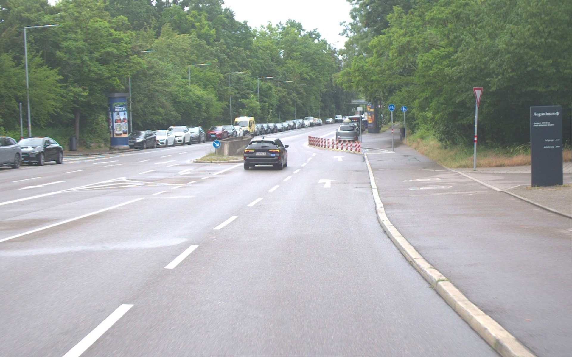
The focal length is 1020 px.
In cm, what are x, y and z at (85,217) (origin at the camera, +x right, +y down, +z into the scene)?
(-414, 89, 2123)

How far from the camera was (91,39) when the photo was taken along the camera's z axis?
7573cm

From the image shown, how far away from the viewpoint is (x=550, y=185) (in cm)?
2687

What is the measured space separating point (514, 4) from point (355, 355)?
128 feet

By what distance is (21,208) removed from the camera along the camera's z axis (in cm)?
2359

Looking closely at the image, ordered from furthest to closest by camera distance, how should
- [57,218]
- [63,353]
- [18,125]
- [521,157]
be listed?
[18,125] → [521,157] → [57,218] → [63,353]

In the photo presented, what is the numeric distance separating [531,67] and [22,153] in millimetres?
23173

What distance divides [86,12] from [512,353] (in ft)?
225

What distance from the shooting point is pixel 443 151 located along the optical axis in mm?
53166

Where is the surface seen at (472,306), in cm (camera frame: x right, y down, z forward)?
(179, 125, 969)

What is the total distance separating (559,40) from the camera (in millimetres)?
40521

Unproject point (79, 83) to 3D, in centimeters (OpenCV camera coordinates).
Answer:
(-1436, -636, 7166)

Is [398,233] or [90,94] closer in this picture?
[398,233]

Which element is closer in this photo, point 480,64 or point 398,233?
point 398,233

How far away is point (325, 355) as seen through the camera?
304 inches

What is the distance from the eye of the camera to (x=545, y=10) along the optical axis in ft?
134

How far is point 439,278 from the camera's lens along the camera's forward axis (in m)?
11.9

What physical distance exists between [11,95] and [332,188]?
38.3 metres

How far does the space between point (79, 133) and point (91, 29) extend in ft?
25.8

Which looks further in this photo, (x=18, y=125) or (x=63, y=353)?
(x=18, y=125)

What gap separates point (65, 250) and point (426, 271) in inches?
218

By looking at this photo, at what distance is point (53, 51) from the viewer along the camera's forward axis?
248ft

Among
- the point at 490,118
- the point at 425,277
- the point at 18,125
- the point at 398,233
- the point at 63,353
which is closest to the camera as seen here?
the point at 63,353
